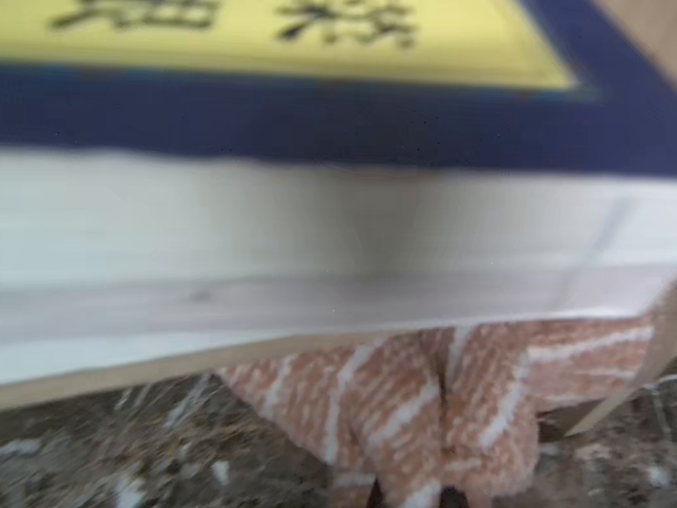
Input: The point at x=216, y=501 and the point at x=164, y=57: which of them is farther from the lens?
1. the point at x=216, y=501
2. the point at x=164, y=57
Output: 1. the point at x=216, y=501
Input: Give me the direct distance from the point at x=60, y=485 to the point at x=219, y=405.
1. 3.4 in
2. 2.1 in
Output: 2. 2.1 in
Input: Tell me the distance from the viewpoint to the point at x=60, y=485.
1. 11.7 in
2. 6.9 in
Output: 2. 6.9 in
